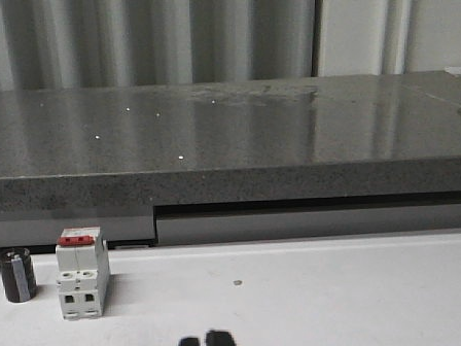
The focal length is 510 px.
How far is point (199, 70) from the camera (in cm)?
107.8
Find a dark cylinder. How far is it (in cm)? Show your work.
Pixel: (14, 263)
Opposite edges: (11, 248), (23, 300)
Span in pixels = √((23 − 11)² + (300 − 248)²) = 53 px
Real span ≈ 5.2 cm
Distance = focal length × real span ÷ span in pixels = 510 × 5.2 ÷ 53 = 50.0 cm
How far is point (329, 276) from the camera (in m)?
0.515
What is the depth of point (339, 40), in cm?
109.8
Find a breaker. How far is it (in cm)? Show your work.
Pixel: (81, 249)
Opposite edges: (80, 228), (86, 317)
Span in pixels = √((86 − 80)² + (317 − 228)²) = 89 px
Real span ≈ 8.3 cm
Distance = focal length × real span ÷ span in pixels = 510 × 8.3 ÷ 89 = 47.6 cm
